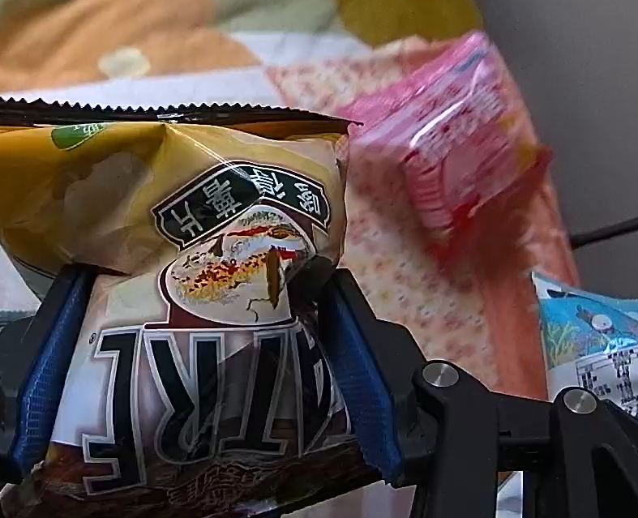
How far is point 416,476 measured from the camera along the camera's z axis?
0.244 ft

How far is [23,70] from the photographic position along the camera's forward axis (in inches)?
15.04

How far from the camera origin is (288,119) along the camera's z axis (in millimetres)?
120

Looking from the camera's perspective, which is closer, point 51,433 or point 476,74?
point 51,433

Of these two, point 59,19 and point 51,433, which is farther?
point 59,19

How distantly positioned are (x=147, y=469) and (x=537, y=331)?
290 mm

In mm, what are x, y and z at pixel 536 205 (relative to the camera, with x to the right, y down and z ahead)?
(151, -29, 321)

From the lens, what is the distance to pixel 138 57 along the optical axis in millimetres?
443

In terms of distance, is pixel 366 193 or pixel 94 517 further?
pixel 366 193

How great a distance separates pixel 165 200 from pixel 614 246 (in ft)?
2.531

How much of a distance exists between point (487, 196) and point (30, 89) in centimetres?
39.4

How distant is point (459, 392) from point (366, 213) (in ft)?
0.739

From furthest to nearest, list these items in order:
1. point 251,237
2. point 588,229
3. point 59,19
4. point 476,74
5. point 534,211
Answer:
point 588,229, point 59,19, point 534,211, point 476,74, point 251,237

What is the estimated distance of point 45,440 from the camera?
74 millimetres

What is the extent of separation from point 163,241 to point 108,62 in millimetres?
412

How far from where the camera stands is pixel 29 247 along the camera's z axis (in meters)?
0.101

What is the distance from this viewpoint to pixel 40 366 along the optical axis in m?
0.076

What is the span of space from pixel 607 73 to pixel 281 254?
77.0 cm

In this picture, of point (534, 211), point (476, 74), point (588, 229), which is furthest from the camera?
point (588, 229)

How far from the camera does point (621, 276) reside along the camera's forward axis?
68.0 centimetres

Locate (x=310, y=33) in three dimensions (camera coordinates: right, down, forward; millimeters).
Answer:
(-3, -264, 550)

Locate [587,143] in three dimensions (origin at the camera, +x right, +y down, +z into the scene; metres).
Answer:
(0.443, -0.157, 0.711)

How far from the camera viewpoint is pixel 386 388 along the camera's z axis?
0.083 meters
